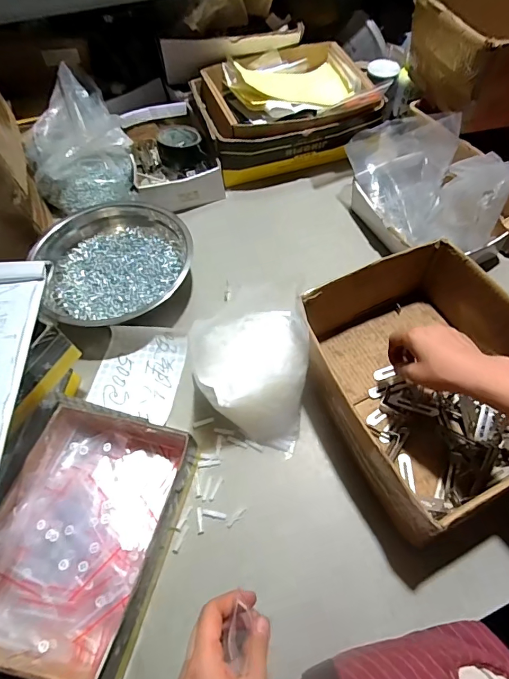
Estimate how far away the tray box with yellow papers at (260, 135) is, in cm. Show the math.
Edges: (207, 135), (383, 90)
Actual size ≈ 37.3 cm
Size in the image = sqrt((383 - 207)^2 + (135 - 90)^2) = 182 px
Focal length ≈ 410 px
Distance = focal length * actual size / size in the image = 410 * 37.3 / 182 = 84.0 cm
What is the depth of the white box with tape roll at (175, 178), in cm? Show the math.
Edges: (162, 104), (185, 211)
Actual size ≈ 22.0 cm
Size in the image = sqrt((185 - 162)^2 + (211 - 104)^2) = 109 px
Distance = focal length * actual size / size in the image = 410 * 22.0 / 109 = 82.8 cm
